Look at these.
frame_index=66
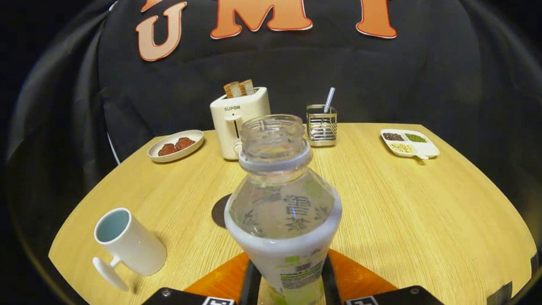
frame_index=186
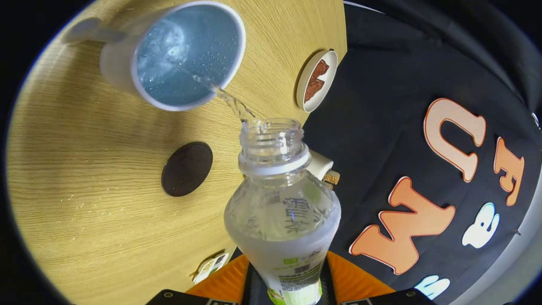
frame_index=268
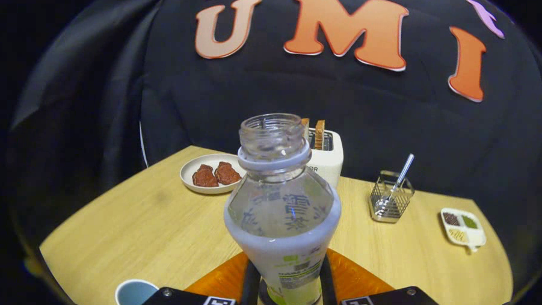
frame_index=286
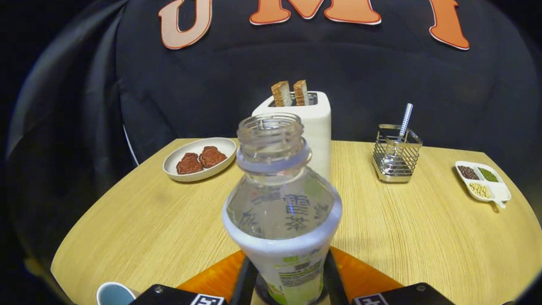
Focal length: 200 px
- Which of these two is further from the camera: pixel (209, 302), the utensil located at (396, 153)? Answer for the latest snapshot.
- The utensil located at (396, 153).
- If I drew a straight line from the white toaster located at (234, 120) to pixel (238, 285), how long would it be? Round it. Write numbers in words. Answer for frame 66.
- Thirty-five centimetres.
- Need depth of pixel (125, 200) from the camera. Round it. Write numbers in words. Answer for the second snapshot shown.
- Twenty centimetres.
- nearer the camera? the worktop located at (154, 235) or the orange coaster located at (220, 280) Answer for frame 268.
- The orange coaster.
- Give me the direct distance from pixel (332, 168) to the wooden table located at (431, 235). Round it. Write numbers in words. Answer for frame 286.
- Twenty-five centimetres.
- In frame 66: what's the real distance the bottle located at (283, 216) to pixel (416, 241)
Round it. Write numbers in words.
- Twenty-three centimetres.
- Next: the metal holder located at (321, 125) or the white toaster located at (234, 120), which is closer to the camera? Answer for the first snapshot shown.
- The white toaster.
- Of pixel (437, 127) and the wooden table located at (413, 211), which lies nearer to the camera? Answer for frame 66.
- The wooden table located at (413, 211).
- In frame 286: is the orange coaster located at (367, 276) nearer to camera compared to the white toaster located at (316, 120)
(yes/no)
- Yes.
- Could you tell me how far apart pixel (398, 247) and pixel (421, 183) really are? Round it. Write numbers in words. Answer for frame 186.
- Twenty-seven centimetres.
